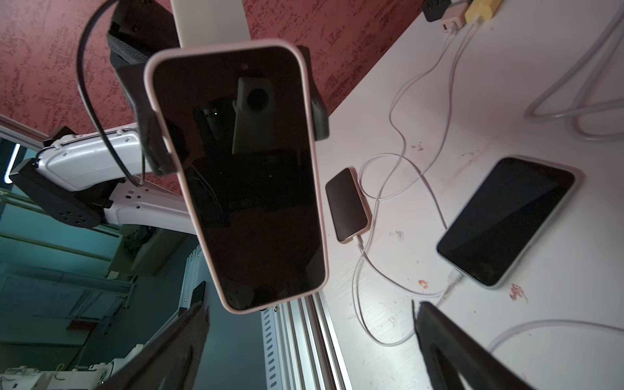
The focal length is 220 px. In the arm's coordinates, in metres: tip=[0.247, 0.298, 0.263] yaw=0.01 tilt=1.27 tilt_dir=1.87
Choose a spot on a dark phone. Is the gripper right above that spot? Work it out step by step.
Dark phone: at (349, 210)
Where the gripper would land: (462, 358)
Offset right in the picture: about -0.104 m
Offset up in the picture: about 0.221 m
Picture right, in the arm's axes = (cos(yaw), sin(yaw)) = (cos(0.01), sin(0.01)) = (1.000, 0.010)
Picture up, in the arm's axes = (-sin(yaw), cos(yaw)) = (-0.010, 1.000)
Move = offset right * picture right + offset up * picture up = -0.104 * (1.000, 0.010) + 0.221 * (-0.010, 1.000) = (-0.106, 0.220) m
New position = tip + move = (0.247, 0.298) + (-0.106, 0.220) = (0.141, 0.518) m
Length of the move = sqrt((-0.106)^2 + 0.220^2) = 0.244 m
Lined up (within 0.02 m)? 0.244 >= 0.02, so no
